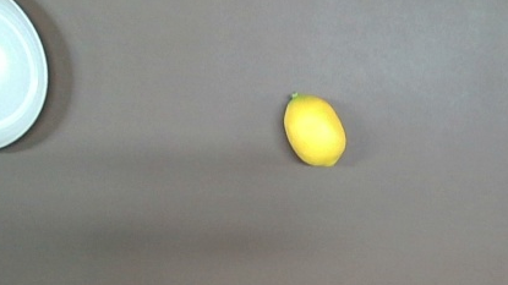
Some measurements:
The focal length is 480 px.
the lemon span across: 0.063 m
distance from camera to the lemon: 0.507 m
